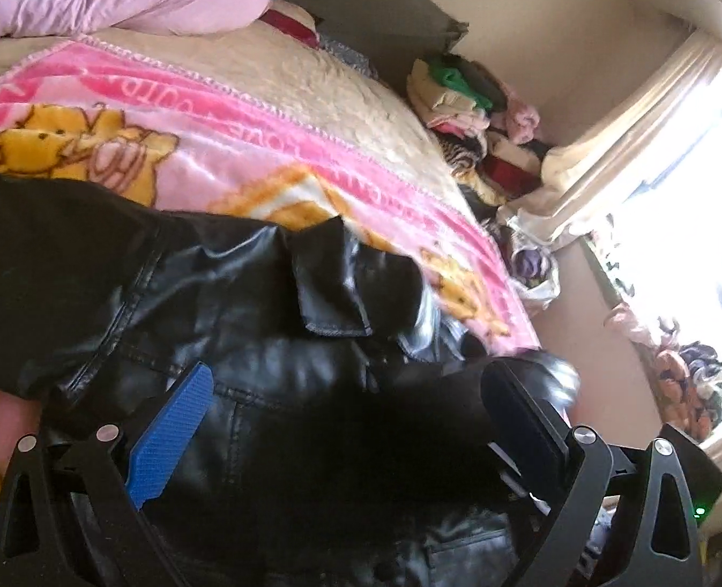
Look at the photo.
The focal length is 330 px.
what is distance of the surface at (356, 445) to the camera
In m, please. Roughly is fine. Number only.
0.25
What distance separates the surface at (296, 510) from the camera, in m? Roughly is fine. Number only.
0.19
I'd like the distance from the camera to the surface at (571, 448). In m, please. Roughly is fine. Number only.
0.07
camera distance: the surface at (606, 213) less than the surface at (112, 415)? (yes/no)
No
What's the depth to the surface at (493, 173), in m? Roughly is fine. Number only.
1.58
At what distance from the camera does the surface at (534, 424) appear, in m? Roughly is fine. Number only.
0.08
